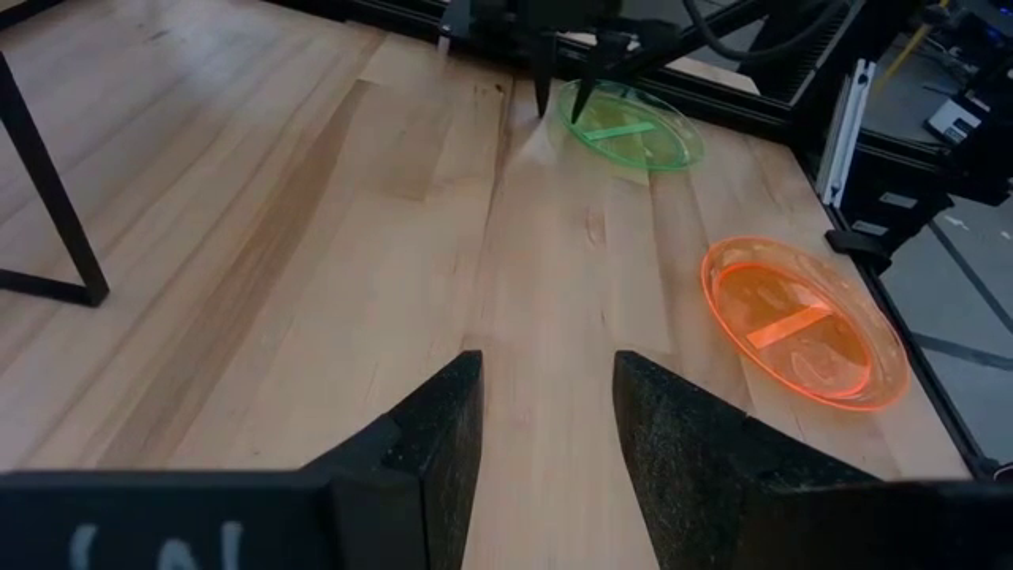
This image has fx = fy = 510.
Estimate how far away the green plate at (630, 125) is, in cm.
53.0
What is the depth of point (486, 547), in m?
0.227
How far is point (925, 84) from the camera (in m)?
3.510
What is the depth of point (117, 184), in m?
0.311
